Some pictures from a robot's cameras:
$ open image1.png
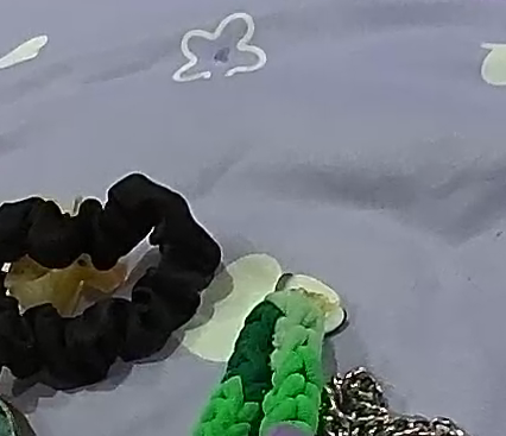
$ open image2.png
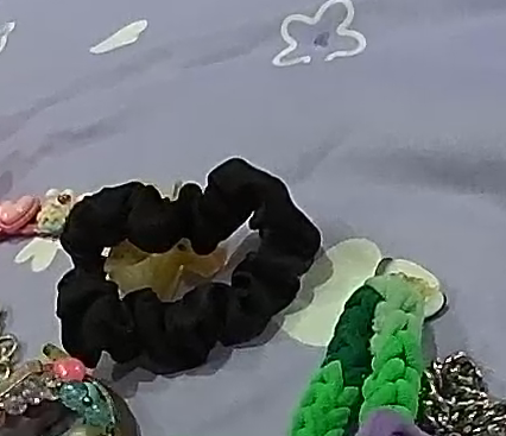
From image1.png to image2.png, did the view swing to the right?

no

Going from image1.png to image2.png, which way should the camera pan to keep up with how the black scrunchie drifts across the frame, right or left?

right

